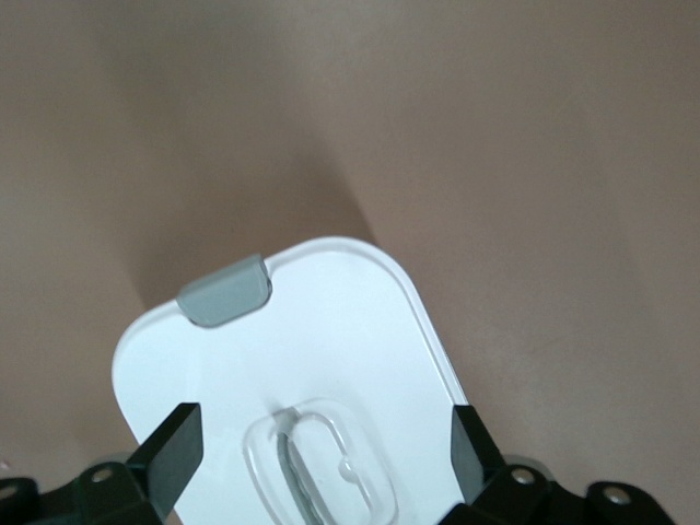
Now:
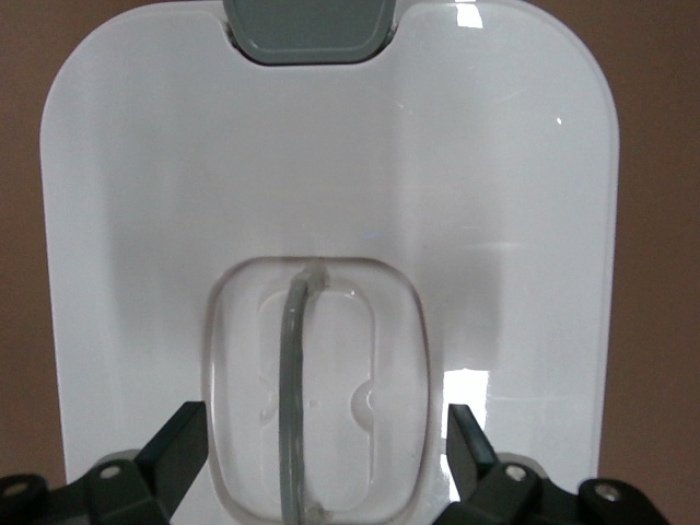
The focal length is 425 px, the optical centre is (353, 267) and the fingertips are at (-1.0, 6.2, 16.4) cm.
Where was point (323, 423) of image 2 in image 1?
[329, 487]
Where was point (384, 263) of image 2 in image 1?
[321, 397]
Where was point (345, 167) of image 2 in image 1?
[279, 360]
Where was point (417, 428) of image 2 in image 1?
[382, 469]
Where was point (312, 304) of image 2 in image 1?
[296, 430]
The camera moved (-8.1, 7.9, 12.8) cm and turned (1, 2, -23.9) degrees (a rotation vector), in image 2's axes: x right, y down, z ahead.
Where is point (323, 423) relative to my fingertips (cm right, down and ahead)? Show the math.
In image 1: (329, 487)
Lens distortion: small
Corrected for the turn = (329, 487) rotated by (-1, -2, 23.9) degrees = (224, 465)
Shift in x = 224 − 323 = -99 px
Pixels from centre = 224 − 353 = -129 px
Depth = (focal length × move right − pixels from centre × move ahead) ÷ shift = (425 × (-8.1) − (-129) × 12.8) ÷ (-99) = (-3442.5 − (-1651.2)) ÷ (-99) = -1791.3 ÷ (-99) = 18.1 cm
Right of the camera = (x − centre x) × depth ÷ focal length = (323 − 353) × 18.1 ÷ 425 = -1.3 cm
Down from the camera = (y − centre y) × depth ÷ focal length = (423 − 267) × 18.1 ÷ 425 = 6.6 cm
From the fingertips = (right, down, depth) − fingertips = (-1.3, 6.6, 18.1) − (-1.0, 6.2, 16.4) = (-0.3, 0.4, 1.7) cm
Between the fingers? no
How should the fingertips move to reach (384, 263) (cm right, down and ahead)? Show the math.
In image 1: (321, 397)
Lens distortion: small
Corrected for the turn = (321, 397) rotated by (-1, -2, 23.9) degrees = (254, 378)
Shift in x = 254 − 384 = -130 px
Pixels from centre = 254 − 353 = -99 px
Depth = (focal length × move right − pixels from centre × move ahead) ÷ shift = (425 × (-8.1) − (-99) × 12.8) ÷ (-130) = (-3442.5 − (-1267.2)) ÷ (-130) = -2175.3 ÷ (-130) = 16.7 cm
Right of the camera = (x − centre x) × depth ÷ focal length = (384 − 353) × 16.7 ÷ 425 = 1.2 cm
Down from the camera = (y − centre y) × depth ÷ focal length = (263 − 267) × 16.7 ÷ 425 = -0.2 cm
From the fingertips = (right, down, depth) − fingertips = (1.2, -0.2, 16.7) − (-1.0, 6.2, 16.4) = (2.2, -6.4, 0.3) cm
Between the fingers? no
